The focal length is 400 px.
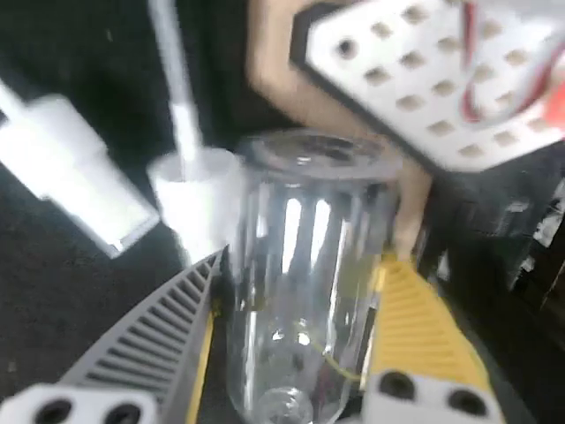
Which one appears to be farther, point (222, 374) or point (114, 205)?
point (222, 374)

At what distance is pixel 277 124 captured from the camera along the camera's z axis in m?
0.13

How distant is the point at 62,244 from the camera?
142mm

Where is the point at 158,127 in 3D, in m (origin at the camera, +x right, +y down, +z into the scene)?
(-0.036, -0.025, 0.126)

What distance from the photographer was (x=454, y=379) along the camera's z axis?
3.22 inches

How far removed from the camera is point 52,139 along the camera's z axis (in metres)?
0.11

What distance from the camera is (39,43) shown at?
0.12m

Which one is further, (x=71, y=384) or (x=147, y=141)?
(x=147, y=141)

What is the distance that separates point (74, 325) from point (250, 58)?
120 millimetres

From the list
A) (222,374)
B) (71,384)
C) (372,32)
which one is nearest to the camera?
(71,384)

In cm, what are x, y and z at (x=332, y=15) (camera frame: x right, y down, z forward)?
(1.6, -5.0, 10.5)

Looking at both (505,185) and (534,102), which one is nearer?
(534,102)

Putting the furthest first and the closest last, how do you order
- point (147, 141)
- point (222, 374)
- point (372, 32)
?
1. point (222, 374)
2. point (147, 141)
3. point (372, 32)

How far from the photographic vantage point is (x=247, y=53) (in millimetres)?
118

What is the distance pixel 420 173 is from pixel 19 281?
0.15 metres

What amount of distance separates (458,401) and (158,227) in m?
0.10

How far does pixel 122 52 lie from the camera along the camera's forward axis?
117mm

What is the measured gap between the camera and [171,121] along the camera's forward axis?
0.13 meters

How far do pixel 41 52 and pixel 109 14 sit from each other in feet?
0.08

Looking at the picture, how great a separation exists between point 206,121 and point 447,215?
0.09 metres

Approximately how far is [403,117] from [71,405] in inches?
4.07

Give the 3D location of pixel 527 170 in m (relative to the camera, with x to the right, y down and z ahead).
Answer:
(0.081, -0.011, 0.128)

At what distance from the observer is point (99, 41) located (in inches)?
4.57
